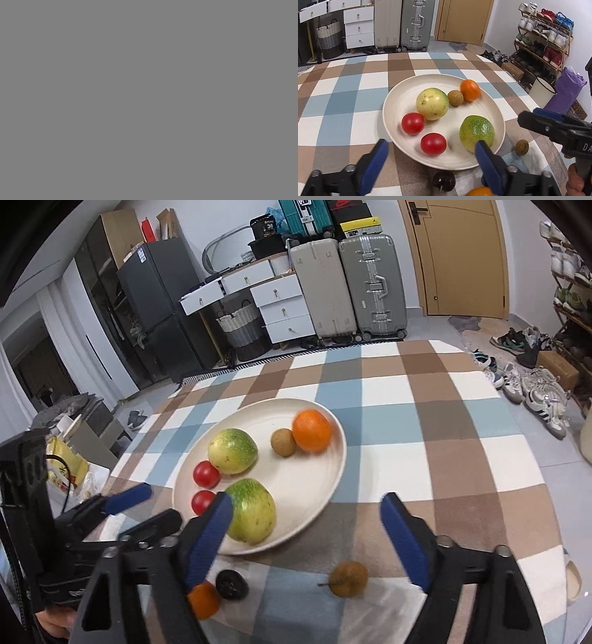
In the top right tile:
Between the wooden door at (x=468, y=5) and the red tomato at (x=433, y=144), which is nearer the lens? red tomato
Would the red tomato at (x=433, y=144) go between two walls 1.7 cm apart? no
What's the distance to the brown longan at (x=521, y=147) from the camera position? I need it in centimeters. Round it. Leave out the unit. 17
